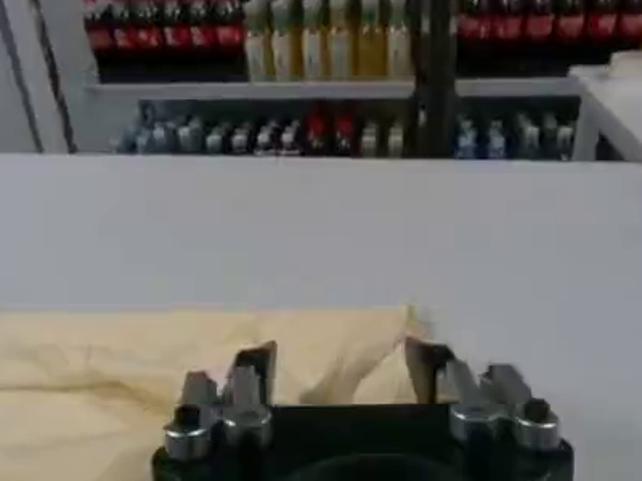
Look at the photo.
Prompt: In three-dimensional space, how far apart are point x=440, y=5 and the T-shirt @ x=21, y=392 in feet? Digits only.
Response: 3.6

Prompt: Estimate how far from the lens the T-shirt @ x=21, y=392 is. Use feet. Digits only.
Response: 1.1

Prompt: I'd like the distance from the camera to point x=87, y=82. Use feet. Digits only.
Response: 4.8

